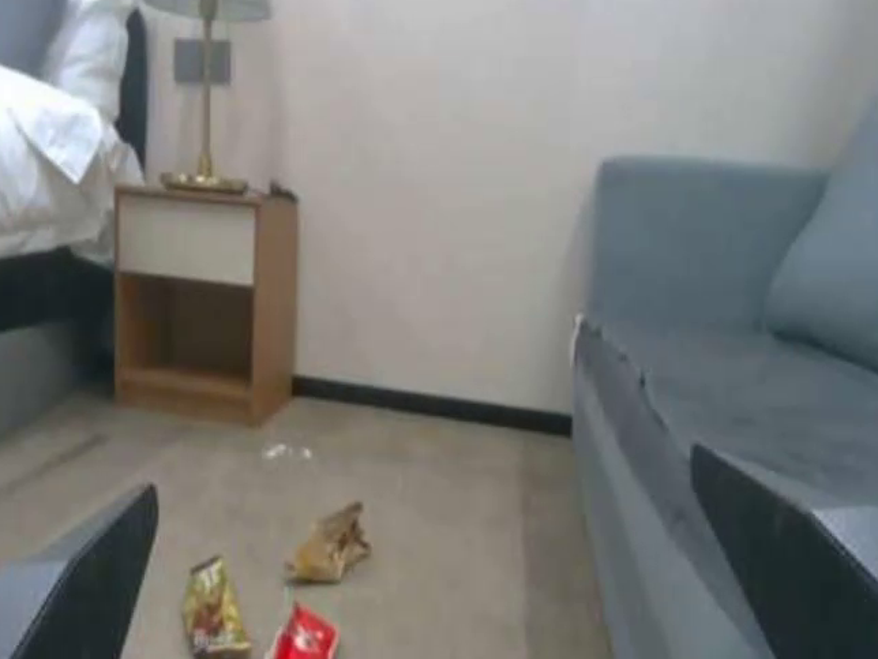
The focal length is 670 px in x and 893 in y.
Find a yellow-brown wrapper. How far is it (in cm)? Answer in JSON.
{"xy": [212, 616], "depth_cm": 94.3}
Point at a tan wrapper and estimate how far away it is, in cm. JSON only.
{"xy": [334, 547], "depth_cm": 111.6}
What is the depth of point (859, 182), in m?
1.30
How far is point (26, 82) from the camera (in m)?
1.48
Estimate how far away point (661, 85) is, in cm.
173.5
